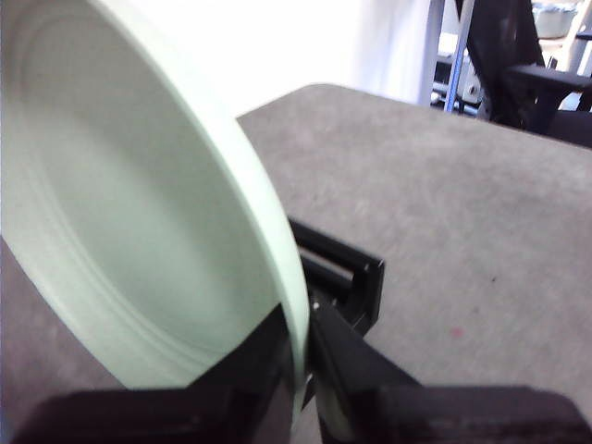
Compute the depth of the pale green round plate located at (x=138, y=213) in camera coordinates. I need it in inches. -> 6.2 in.
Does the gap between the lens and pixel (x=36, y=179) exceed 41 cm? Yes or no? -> No.
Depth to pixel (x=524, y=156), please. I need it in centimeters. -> 64.6 cm.
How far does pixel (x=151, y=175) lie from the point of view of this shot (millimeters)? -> 142 mm.
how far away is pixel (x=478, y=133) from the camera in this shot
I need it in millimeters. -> 713 mm.
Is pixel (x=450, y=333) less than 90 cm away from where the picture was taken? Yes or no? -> Yes.
